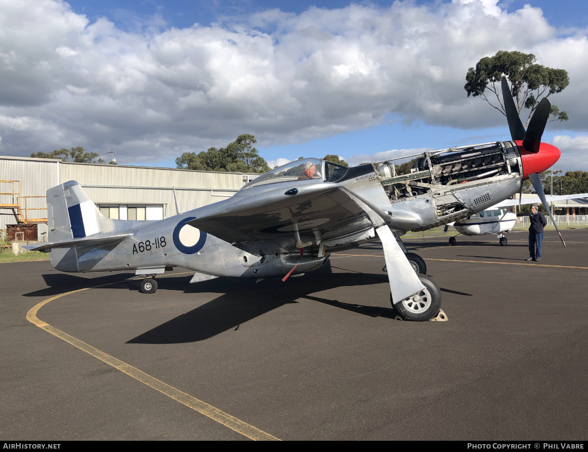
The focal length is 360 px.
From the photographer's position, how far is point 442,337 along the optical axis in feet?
16.3

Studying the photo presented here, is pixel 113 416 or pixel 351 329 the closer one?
pixel 113 416

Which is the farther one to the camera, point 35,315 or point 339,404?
point 35,315

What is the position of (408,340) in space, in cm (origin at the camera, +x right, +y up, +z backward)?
(156, -156, -493)

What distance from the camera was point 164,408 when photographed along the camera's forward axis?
10.8ft

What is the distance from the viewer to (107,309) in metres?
7.66

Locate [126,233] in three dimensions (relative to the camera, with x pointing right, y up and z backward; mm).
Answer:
(-4343, -203, -9367)

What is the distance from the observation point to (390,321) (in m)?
5.88

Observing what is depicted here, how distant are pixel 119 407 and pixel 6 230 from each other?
2675cm

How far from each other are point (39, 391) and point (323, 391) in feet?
9.67

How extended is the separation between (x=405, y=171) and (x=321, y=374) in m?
4.92

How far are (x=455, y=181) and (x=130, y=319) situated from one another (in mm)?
6889

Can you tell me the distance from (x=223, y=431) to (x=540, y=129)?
767 centimetres

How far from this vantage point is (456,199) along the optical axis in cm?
720

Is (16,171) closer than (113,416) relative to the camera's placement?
No

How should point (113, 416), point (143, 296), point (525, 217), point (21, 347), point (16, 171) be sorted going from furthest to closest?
point (525, 217) > point (16, 171) > point (143, 296) > point (21, 347) > point (113, 416)

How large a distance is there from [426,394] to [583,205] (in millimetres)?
63408

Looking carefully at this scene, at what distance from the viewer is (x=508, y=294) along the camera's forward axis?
756 centimetres

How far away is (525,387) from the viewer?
11.1 ft

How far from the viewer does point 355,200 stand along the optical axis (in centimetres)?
512

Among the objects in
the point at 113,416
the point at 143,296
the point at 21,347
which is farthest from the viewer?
the point at 143,296

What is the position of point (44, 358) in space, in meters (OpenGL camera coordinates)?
(-3.29, -1.75, -4.77)

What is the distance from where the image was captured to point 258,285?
33.2ft
